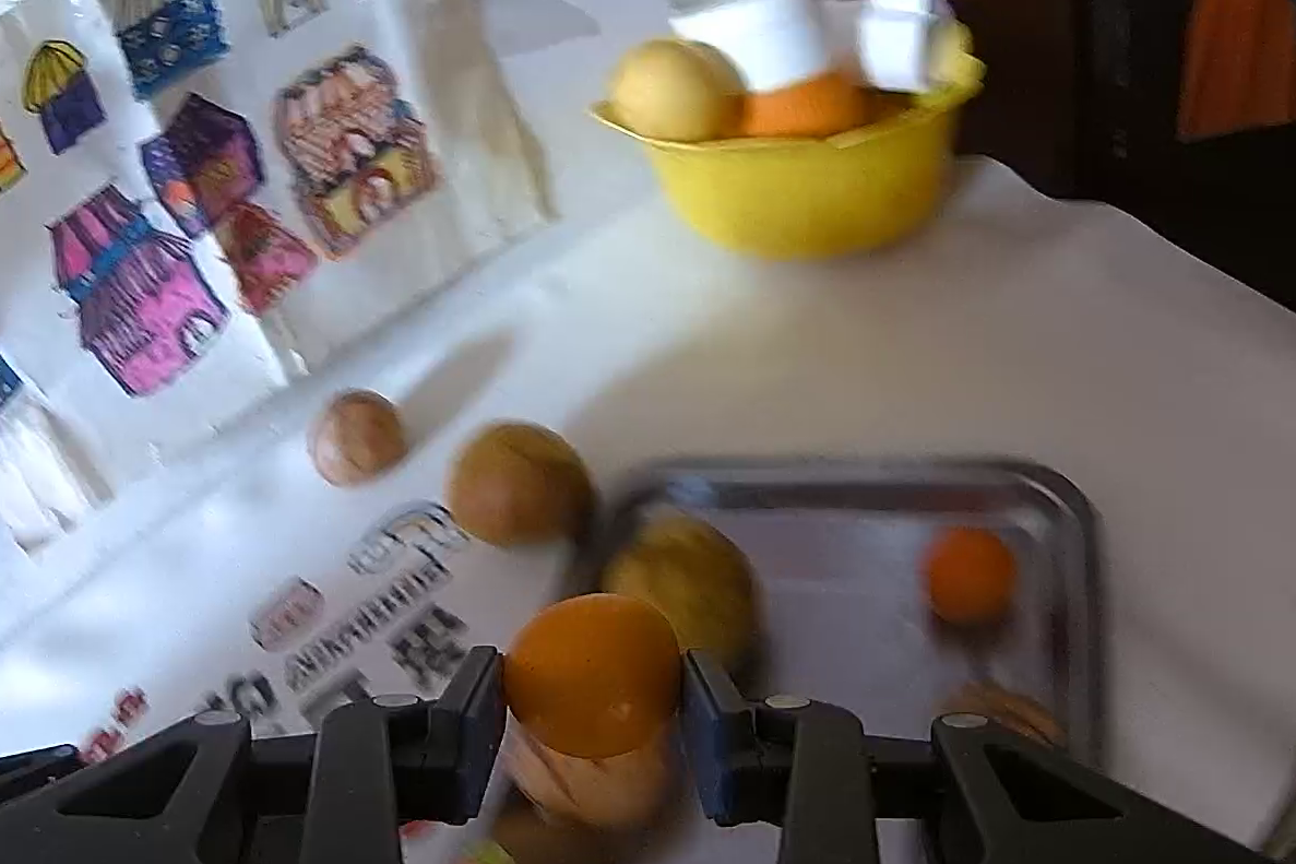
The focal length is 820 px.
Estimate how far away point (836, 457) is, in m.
0.34
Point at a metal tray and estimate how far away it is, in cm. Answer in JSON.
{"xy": [833, 536], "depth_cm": 31.0}
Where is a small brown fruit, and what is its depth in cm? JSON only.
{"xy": [354, 437], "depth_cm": 39.7}
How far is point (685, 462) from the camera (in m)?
0.35
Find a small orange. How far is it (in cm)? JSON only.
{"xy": [591, 674], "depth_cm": 13.2}
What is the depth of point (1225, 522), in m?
0.26
